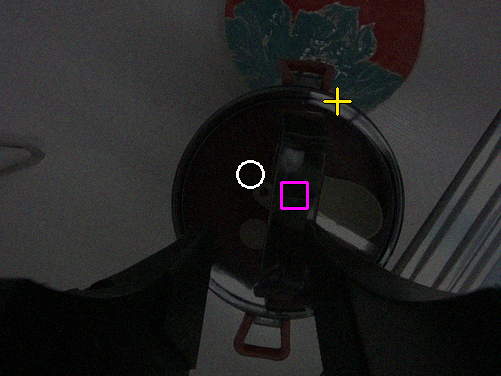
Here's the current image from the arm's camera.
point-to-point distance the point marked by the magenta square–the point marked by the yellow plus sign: 6.9 centimetres
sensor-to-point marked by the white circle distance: 19.9 centimetres
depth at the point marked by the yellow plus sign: 17.9 centimetres
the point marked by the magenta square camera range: 14.9 centimetres
